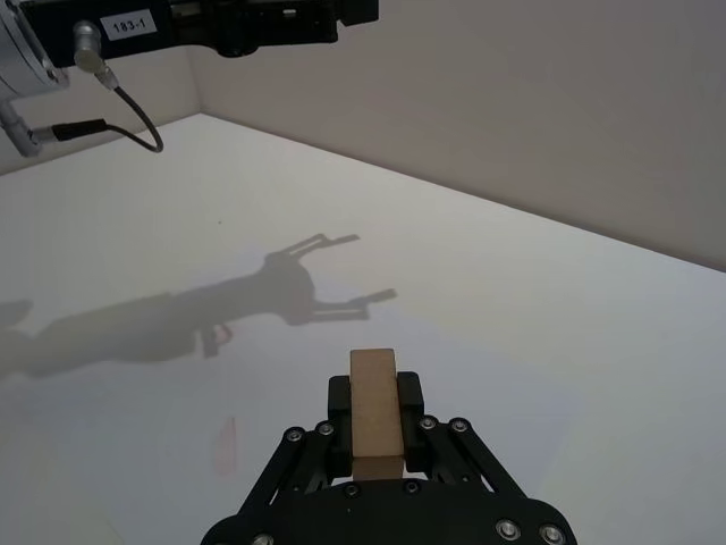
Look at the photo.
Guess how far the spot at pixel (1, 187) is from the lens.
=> The camera is 0.528 m from the spot at pixel (1, 187).
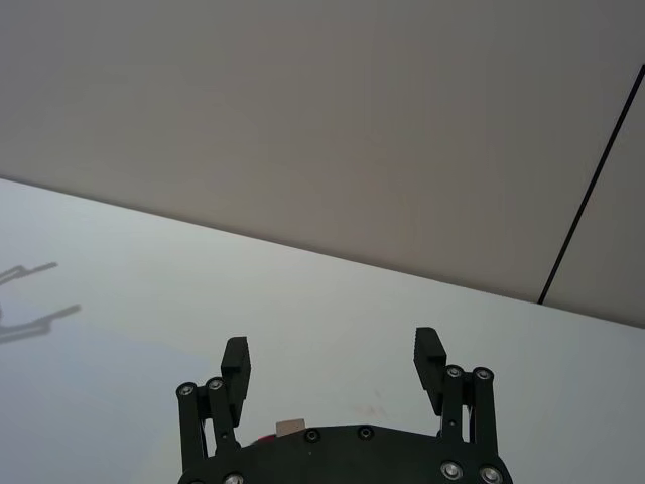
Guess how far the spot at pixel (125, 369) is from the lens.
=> The camera is 0.319 m from the spot at pixel (125, 369).
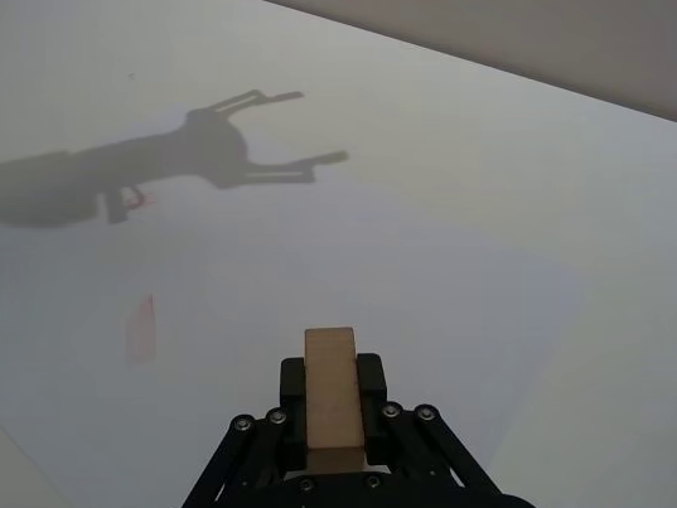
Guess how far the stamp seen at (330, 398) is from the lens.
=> The camera is 0.153 m from the stamp seen at (330, 398).
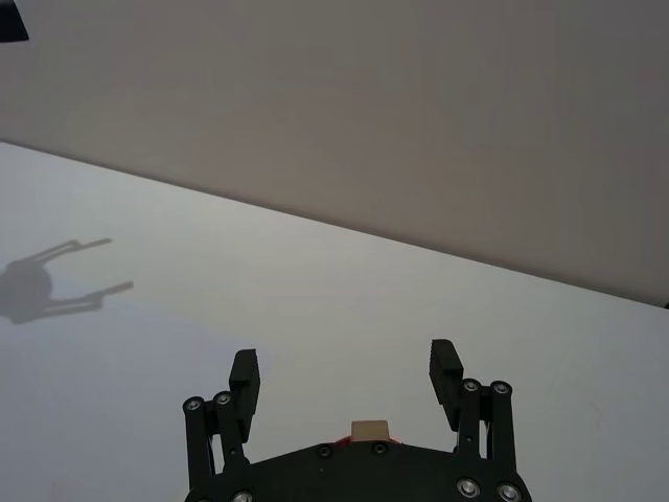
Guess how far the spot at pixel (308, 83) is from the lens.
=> The camera is 0.388 m from the spot at pixel (308, 83).
